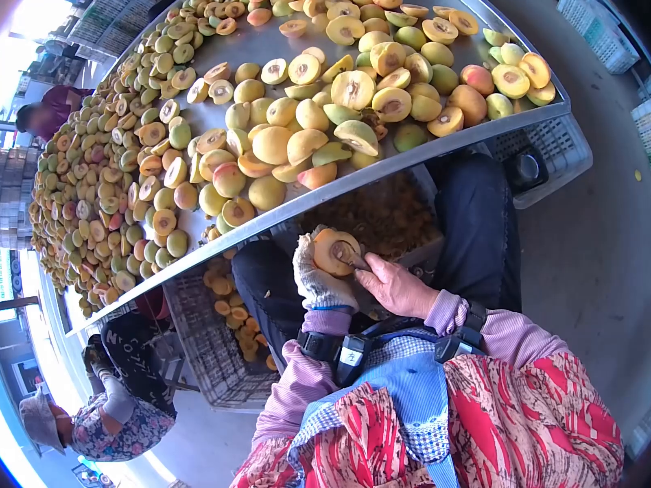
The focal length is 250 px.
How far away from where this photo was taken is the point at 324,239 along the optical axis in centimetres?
35.8

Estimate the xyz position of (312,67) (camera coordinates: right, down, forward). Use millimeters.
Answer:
(-20, -291, 336)

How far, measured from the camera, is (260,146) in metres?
0.353

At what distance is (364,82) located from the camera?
30.4cm

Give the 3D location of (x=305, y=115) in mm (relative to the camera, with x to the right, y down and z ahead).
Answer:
(-28, -188, 330)

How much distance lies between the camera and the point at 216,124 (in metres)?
0.467

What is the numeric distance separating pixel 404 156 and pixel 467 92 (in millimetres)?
161

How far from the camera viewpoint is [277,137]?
345mm

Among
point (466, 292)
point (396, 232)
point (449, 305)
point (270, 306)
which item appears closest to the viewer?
point (449, 305)

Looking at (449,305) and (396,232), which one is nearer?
(449,305)

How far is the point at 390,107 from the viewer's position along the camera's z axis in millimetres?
305

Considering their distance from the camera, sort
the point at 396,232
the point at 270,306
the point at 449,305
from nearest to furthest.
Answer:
the point at 449,305
the point at 270,306
the point at 396,232

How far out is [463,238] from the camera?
0.320m

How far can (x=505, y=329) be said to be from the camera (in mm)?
232

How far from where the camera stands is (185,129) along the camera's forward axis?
449mm

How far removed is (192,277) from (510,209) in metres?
0.928

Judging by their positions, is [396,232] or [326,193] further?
[396,232]

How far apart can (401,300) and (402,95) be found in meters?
0.279

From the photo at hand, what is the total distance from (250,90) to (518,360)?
60.7cm

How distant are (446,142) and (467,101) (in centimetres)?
8.9

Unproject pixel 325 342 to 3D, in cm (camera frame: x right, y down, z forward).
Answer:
(0.1, 12.8, 30.7)

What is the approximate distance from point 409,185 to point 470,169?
0.269 metres
